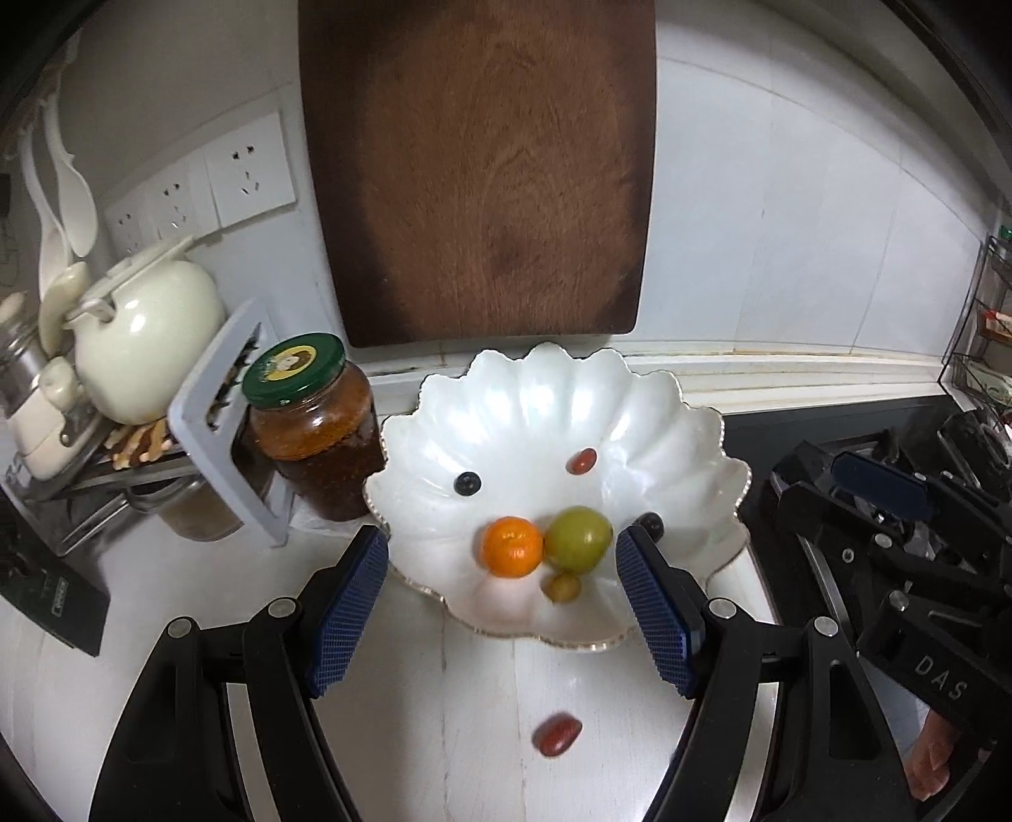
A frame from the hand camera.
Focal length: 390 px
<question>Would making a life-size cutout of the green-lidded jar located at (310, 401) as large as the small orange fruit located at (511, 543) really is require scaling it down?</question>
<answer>Yes.</answer>
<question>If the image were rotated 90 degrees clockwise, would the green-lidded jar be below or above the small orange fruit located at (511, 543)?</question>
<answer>Above.</answer>
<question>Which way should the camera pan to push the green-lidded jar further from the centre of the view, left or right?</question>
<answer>Right.</answer>
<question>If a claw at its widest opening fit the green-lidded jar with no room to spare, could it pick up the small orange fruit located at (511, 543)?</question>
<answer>Yes.</answer>
